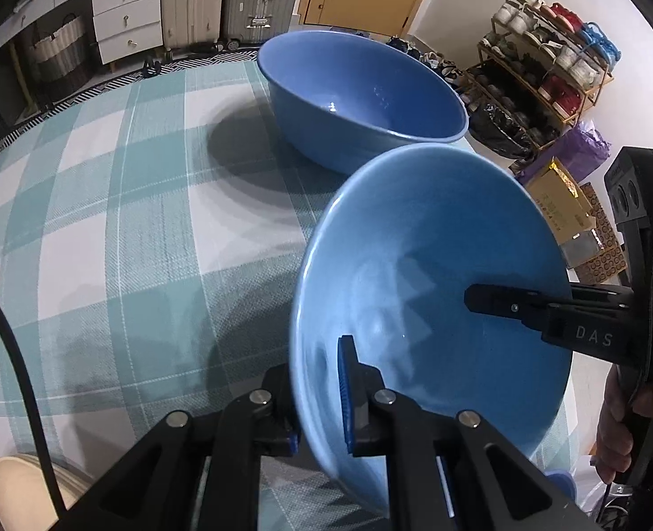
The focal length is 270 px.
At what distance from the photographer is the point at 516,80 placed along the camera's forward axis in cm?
96.8

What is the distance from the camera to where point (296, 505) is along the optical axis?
124mm

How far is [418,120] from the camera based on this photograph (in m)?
0.22

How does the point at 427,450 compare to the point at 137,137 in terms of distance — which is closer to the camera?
the point at 427,450

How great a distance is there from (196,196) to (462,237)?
19.6 centimetres

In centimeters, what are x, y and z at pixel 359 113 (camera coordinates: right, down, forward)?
(3.3, -15.5, 24.9)

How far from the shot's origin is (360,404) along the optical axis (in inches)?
2.93

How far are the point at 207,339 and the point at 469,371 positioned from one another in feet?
0.58

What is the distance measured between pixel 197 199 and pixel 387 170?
0.15 metres

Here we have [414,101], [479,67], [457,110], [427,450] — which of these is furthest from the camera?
[479,67]

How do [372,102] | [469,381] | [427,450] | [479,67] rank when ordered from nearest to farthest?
[427,450] → [469,381] → [372,102] → [479,67]

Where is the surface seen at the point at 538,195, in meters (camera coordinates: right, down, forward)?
(0.907, -0.306, 0.890)

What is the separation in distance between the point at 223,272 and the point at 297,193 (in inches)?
3.43

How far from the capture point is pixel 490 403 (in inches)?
5.56

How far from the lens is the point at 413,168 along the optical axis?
4.92 inches

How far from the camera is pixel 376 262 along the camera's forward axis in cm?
16.8

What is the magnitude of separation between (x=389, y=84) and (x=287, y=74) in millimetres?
105

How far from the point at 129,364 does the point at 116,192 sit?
14.2cm

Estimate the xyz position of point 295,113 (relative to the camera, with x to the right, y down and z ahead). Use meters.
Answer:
(-0.019, -0.094, 0.151)

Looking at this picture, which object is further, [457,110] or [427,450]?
[457,110]

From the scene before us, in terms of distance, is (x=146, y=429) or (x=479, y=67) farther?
(x=479, y=67)

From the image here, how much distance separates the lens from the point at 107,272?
0.499 feet

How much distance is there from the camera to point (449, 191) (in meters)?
0.14
